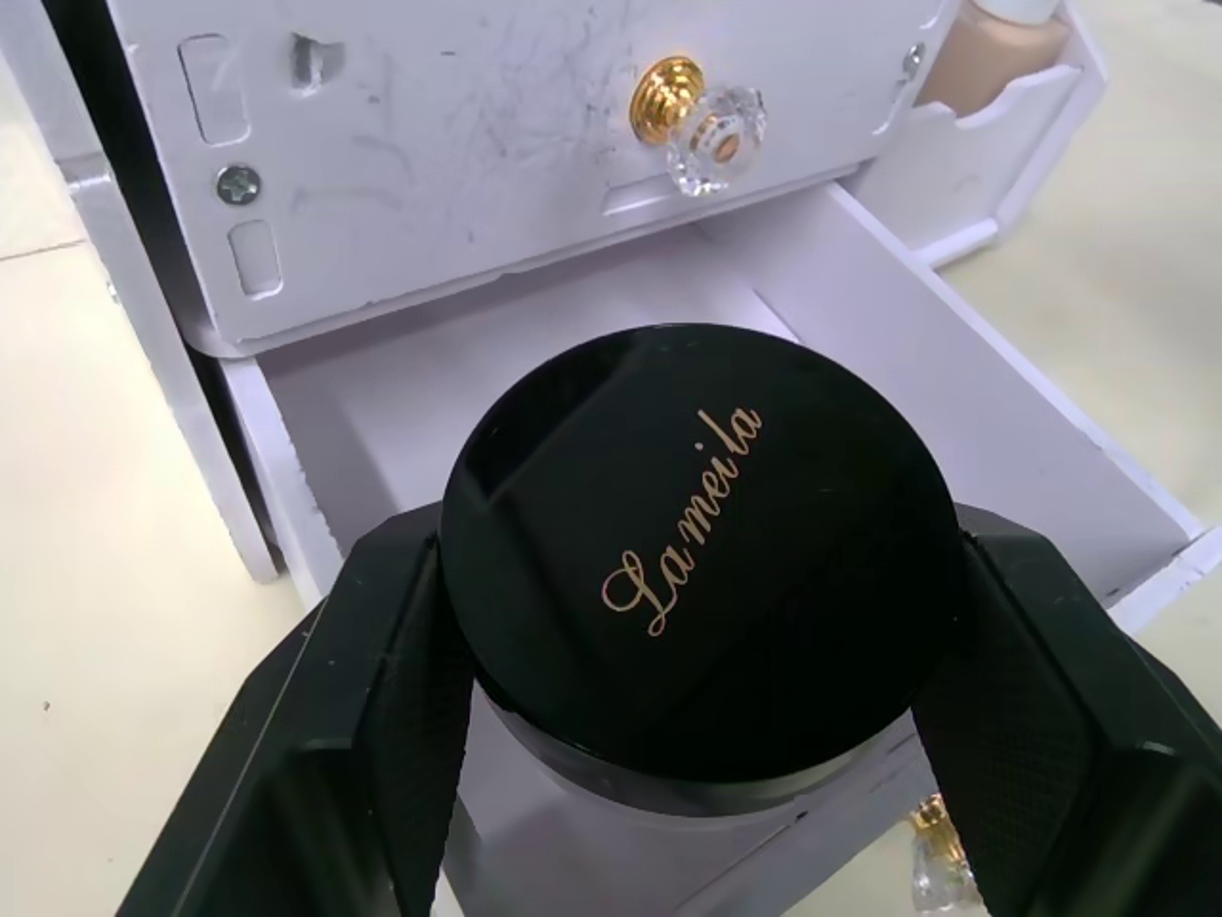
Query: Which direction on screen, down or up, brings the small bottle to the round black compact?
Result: down
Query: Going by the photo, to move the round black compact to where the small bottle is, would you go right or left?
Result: right
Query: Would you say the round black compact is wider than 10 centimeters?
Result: Nope.
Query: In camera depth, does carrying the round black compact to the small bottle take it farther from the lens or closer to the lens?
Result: farther
